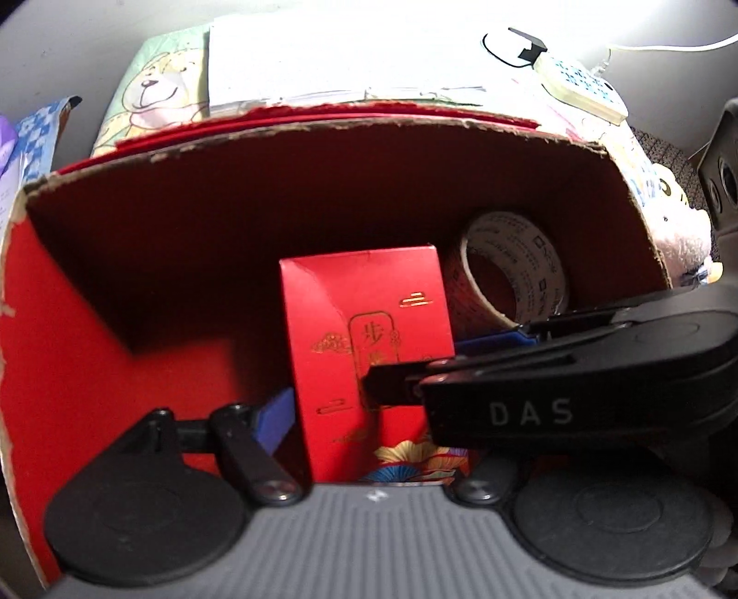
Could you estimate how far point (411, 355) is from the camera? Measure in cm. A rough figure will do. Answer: 15 centimeters
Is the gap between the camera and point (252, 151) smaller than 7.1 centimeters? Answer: no
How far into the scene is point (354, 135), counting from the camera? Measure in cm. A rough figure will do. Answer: 12 centimeters
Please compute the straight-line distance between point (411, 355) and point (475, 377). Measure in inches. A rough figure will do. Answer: 3 inches
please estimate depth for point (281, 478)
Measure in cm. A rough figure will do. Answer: 6 centimeters
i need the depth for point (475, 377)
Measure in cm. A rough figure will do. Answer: 8 centimeters
